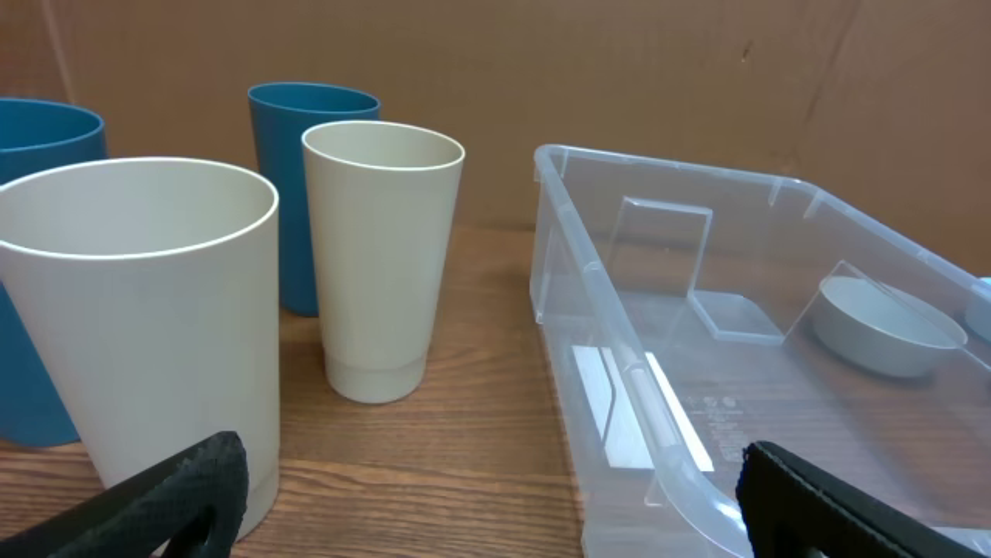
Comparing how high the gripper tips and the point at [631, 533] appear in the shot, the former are higher.
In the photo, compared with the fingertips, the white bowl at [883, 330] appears higher.
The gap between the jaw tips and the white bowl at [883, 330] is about 420 mm.
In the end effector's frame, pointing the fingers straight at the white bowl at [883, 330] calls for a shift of 301 mm right and 133 mm down.
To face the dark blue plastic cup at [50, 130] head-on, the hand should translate 237 mm left and 27 mm up.
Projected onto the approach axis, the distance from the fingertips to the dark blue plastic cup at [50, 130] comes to 200 mm.
